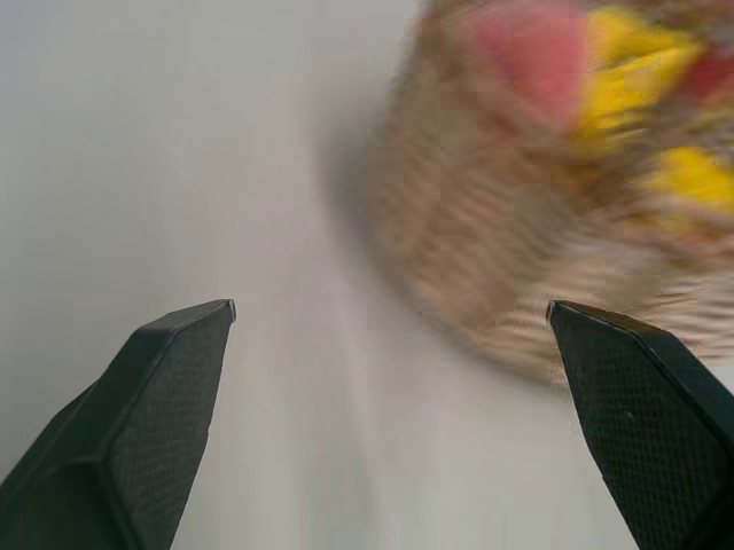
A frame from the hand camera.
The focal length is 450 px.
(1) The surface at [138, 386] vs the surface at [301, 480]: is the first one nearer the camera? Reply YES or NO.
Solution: YES
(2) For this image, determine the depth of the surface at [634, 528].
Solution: 71 millimeters
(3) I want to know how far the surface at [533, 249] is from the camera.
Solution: 143 millimeters
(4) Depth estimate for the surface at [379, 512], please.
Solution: 171 millimeters
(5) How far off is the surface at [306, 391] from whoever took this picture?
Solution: 190 millimeters
